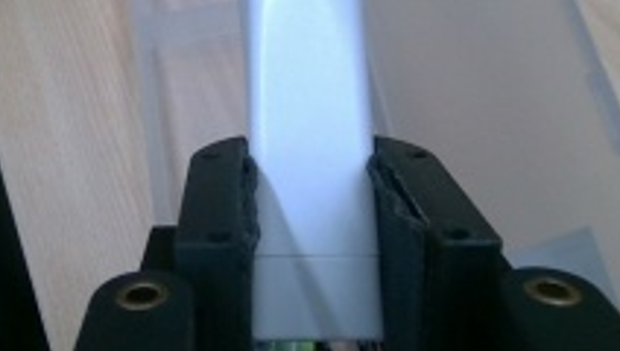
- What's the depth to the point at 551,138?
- The point at 551,138 sits about 22.3 centimeters away.
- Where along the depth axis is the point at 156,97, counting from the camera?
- The camera is 22.5 centimeters from the point at 156,97.
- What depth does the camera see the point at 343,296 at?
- The point at 343,296 sits about 9.5 centimeters away.
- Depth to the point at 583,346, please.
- Close to 6.5 centimeters.
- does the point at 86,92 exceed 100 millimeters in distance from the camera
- Yes.
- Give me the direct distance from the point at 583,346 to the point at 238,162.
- Somewhere around 5.1 centimeters.
